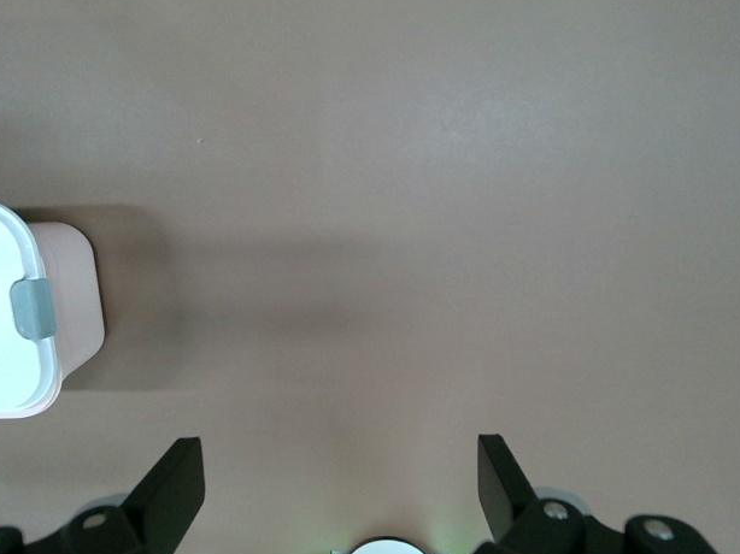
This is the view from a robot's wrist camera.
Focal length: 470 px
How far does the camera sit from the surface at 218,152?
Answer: 60.3 centimetres.
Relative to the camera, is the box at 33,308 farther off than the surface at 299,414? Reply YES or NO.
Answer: NO.
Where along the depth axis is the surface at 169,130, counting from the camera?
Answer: 60.0 centimetres.
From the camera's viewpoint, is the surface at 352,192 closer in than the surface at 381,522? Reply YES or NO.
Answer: YES.
